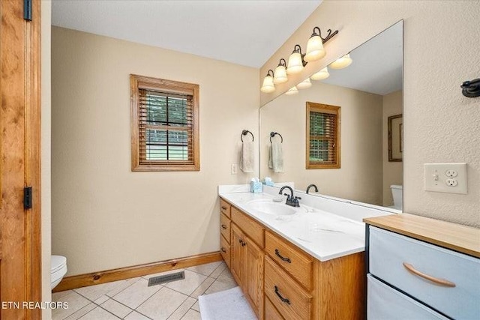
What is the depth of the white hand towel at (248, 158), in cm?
225.6
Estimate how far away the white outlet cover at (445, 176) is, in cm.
79.2
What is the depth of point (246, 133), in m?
2.33
